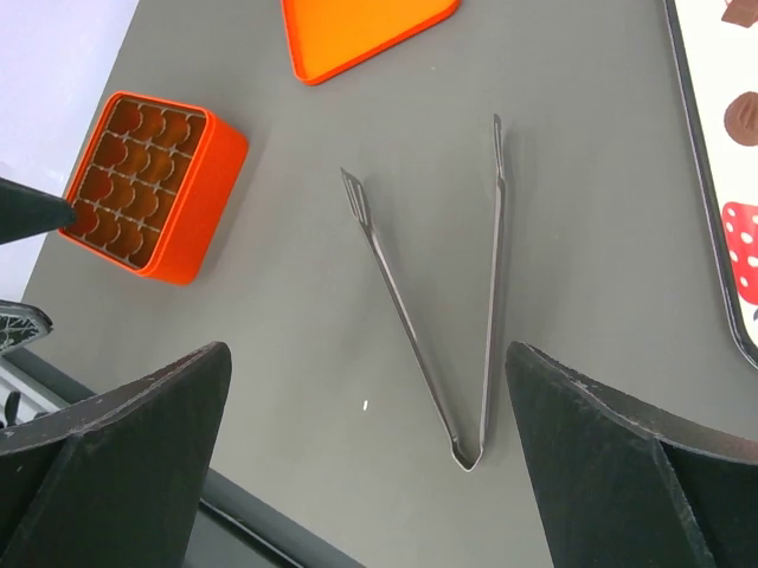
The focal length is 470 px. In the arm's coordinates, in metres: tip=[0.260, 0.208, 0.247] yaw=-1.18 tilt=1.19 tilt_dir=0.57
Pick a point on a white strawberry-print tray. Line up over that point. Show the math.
White strawberry-print tray: pixel (714, 32)
Going straight down, the gripper lands at: (495, 390)
Error right in the picture ≈ 0.180 m
Error up in the picture ≈ 0.250 m
Picture right, in the arm's axes = (cos(yaw), sin(yaw)) = (cos(-1.18), sin(-1.18)) = (0.381, -0.925)
Picture up, in the arm's axes = (-sin(yaw), cos(yaw)) = (0.925, 0.381)
Move = error right * picture right + error up * picture up = 0.180 * (0.381, -0.925) + 0.250 * (0.925, 0.381) = (0.300, -0.071) m
New position = tip + move = (0.260, 0.208) + (0.300, -0.071) = (0.560, 0.137) m
Length of the move = sqrt(0.300^2 + (-0.071)^2) = 0.308 m
Lined up before the move (within 0.02 m)? 0.308 >= 0.02, so no
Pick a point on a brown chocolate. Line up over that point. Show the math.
Brown chocolate: pixel (746, 133)
Going straight down, the gripper lands at: (495, 390)
Error right in the picture ≈ 0.186 m
Error up in the picture ≈ 0.168 m
Picture right, in the arm's axes = (cos(yaw), sin(yaw)) = (cos(-1.18), sin(-1.18)) = (0.381, -0.925)
Picture up, in the arm's axes = (-sin(yaw), cos(yaw)) = (0.925, 0.381)
Move = error right * picture right + error up * picture up = 0.186 * (0.381, -0.925) + 0.168 * (0.925, 0.381) = (0.226, -0.108) m
New position = tip + move = (0.260, 0.208) + (0.226, -0.108) = (0.486, 0.100) m
Length of the move = sqrt(0.226^2 + (-0.108)^2) = 0.250 m
Lined up before the move (within 0.02 m)? 0.250 >= 0.02, so no
